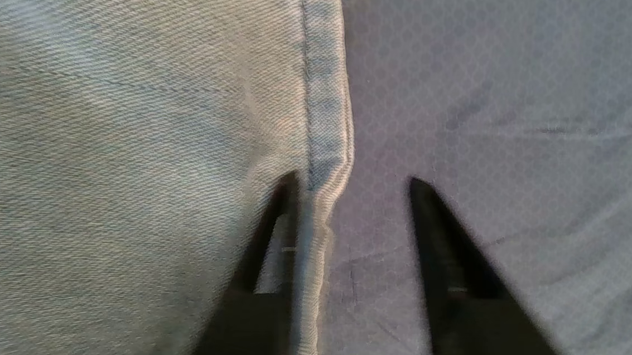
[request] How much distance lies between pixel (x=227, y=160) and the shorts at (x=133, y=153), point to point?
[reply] ~1.2 in
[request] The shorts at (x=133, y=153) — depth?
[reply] ~4.6 in
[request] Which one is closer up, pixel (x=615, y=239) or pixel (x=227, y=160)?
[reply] Pixel (x=227, y=160)
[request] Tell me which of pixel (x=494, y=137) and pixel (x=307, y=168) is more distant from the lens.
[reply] Pixel (x=494, y=137)
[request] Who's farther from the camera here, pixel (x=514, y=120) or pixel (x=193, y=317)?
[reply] Pixel (x=514, y=120)
